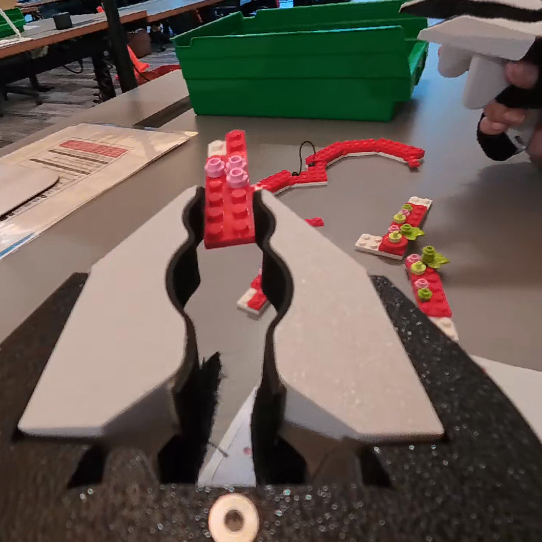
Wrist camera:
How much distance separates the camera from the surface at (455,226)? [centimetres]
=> approx. 31.3 cm
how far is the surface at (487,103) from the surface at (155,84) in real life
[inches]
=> approx. 23.3 in
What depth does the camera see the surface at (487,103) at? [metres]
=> approx. 0.313 m
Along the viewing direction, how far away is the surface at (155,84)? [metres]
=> approx. 0.713 m
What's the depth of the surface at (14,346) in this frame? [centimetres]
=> approx. 7.4 cm
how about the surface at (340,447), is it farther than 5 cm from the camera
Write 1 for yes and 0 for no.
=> 1
